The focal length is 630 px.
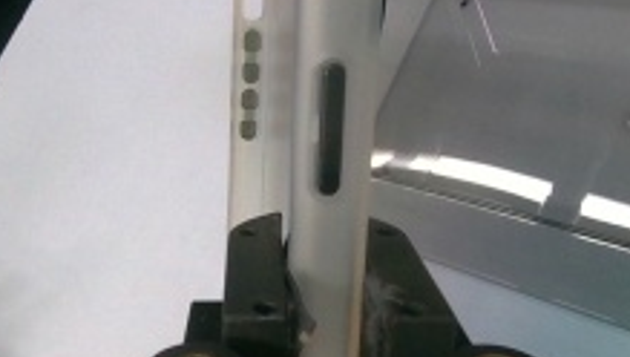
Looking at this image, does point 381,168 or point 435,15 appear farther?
point 435,15

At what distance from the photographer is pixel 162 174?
0.368m

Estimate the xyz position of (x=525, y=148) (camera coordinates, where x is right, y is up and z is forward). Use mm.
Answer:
(90, 12, 286)

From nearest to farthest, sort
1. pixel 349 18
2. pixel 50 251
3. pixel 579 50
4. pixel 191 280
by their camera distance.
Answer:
pixel 349 18 < pixel 579 50 < pixel 191 280 < pixel 50 251

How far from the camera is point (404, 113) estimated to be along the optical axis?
1.045 ft

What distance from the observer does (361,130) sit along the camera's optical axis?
7.9cm

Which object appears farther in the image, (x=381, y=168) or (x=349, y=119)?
(x=381, y=168)

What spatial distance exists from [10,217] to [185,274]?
16.4 centimetres

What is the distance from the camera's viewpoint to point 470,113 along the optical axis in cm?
30.4

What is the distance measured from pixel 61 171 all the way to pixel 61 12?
150mm

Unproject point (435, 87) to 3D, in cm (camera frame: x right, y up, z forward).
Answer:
(5.8, 4.3, 31.7)

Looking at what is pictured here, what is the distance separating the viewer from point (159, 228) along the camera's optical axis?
35.0 centimetres

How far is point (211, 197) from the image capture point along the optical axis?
0.345 m

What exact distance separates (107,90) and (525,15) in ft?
0.863

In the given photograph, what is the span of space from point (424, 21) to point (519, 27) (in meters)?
0.047

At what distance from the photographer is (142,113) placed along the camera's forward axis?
39.7 cm

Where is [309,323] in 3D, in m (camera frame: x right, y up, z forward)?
(-0.001, -0.019, 0.082)

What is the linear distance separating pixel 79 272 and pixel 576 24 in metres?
0.294

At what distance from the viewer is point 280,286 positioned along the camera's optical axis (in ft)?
0.274

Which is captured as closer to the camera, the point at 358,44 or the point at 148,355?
the point at 358,44

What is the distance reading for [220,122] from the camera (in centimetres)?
36.6

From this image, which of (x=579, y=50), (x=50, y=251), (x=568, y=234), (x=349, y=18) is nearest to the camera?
(x=349, y=18)

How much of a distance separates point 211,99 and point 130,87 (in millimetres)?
72
